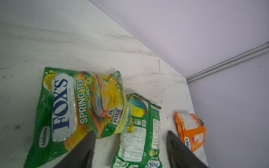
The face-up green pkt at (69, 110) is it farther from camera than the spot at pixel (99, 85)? no
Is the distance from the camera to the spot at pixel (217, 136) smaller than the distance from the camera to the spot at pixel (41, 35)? no
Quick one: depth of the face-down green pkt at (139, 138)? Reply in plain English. The camera sees the face-down green pkt at (139, 138) at a depth of 19.5 centimetres.
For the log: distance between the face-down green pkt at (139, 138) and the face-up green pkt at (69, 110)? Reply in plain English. Between the face-down green pkt at (139, 138) and the face-up green pkt at (69, 110), the distance is 13.9 centimetres.
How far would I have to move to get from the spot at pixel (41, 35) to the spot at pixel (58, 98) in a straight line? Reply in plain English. The vector from the spot at pixel (41, 35) to the spot at pixel (58, 98) has a length of 13.0 centimetres.
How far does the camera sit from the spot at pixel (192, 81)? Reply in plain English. The spot at pixel (192, 81) appears at a camera distance of 62.6 centimetres.
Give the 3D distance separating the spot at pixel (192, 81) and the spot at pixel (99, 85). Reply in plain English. The real-world distance between the spot at pixel (192, 81) and the spot at pixel (99, 85) is approximately 64.5 centimetres.
